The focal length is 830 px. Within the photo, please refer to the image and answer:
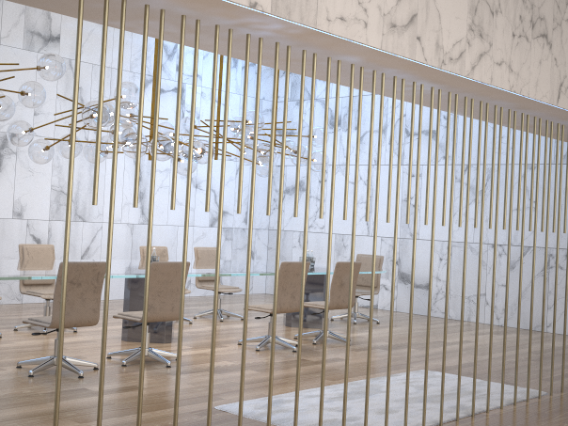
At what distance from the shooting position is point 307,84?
15.8 m

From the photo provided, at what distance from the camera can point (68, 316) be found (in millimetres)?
7106

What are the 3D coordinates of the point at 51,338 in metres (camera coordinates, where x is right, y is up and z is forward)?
(-2.58, -1.39, 9.17)

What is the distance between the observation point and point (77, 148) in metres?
9.15

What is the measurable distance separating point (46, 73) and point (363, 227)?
787cm

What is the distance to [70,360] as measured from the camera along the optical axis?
739cm

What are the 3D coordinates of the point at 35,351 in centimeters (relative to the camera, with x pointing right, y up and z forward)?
(-249, -138, 827)

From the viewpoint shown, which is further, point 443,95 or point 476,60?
point 443,95

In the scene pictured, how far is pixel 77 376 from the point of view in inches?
282

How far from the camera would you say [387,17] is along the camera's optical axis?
5.06 meters

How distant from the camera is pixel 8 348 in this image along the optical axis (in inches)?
328

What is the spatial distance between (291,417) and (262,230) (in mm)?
10112

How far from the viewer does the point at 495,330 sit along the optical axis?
40.8 feet

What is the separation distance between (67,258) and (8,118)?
5.29 meters

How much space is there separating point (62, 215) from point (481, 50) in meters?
8.37

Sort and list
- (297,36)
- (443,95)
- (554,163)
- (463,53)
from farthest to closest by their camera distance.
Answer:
(554,163), (443,95), (463,53), (297,36)

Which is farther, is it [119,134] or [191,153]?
[119,134]

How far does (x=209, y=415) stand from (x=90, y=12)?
2234mm

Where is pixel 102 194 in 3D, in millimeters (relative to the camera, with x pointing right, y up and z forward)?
(-2918, 301, 13241)

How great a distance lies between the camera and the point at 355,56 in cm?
528

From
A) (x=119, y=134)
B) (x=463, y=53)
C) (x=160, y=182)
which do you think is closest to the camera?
(x=463, y=53)

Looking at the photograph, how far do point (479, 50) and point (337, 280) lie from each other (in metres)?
4.54

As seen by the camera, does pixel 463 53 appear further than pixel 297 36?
Yes
